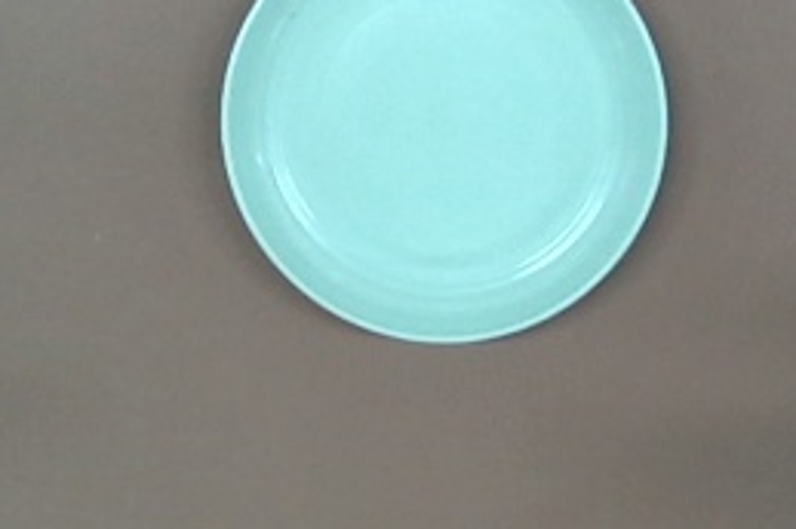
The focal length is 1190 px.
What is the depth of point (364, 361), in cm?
57.5
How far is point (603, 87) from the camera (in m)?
0.543
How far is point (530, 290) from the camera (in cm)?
55.4
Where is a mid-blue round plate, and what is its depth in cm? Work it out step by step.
Pixel: (447, 109)
Edge pixels: (222, 123), (665, 123)
Apparent span = 665 - 222 = 443 px
Real span ≈ 19.7 cm
Distance = focal length · real span / apparent span = 1190 · 19.7 / 443 = 52.9 cm
